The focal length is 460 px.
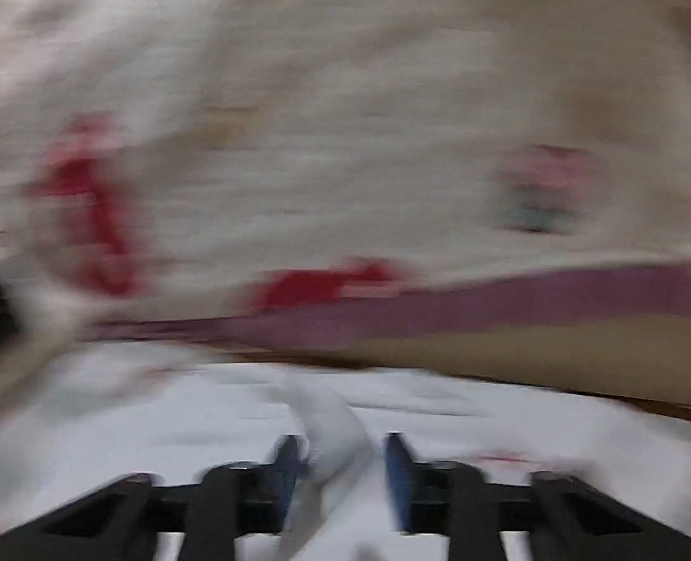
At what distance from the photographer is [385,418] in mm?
396

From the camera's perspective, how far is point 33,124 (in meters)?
0.504

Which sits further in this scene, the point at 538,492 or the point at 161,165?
the point at 161,165

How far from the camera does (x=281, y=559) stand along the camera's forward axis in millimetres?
256

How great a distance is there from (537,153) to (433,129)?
82mm

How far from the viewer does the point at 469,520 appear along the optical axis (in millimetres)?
71

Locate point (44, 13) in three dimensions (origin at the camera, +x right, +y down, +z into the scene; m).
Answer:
(-0.398, -0.380, 0.461)

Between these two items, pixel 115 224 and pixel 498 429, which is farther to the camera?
pixel 115 224

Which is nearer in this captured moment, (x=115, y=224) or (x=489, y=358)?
(x=489, y=358)

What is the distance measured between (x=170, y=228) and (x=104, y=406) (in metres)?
0.204

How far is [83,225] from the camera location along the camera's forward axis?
1.734 feet

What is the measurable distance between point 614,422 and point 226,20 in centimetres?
49.1

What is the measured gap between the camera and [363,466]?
314mm

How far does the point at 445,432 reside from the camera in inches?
14.70

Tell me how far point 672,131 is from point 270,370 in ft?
1.407

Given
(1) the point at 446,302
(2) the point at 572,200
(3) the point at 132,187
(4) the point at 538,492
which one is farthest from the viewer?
(3) the point at 132,187

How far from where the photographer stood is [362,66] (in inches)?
13.65

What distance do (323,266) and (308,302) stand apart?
4.3 cm

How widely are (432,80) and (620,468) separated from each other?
341mm

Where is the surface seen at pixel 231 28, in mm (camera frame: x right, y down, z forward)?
(-99, -230, 369)

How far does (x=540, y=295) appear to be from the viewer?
1.173ft

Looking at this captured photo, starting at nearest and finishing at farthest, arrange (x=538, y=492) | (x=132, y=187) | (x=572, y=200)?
(x=538, y=492)
(x=572, y=200)
(x=132, y=187)

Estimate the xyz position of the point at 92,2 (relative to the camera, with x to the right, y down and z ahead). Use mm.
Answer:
(-291, -339, 421)
